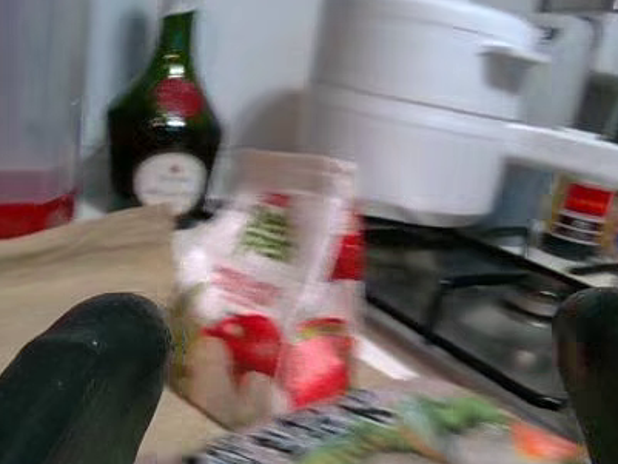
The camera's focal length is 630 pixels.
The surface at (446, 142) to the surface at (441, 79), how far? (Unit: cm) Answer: Straight line: 4.7 cm.
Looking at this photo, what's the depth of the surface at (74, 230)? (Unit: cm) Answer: Close to 37.2 cm.
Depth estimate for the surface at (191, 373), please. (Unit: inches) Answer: 10.2 in from the camera.
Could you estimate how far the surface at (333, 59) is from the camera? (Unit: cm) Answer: About 49.8 cm.
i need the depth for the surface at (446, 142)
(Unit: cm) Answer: 48.4 cm from the camera.
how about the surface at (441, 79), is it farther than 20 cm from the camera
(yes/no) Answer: yes
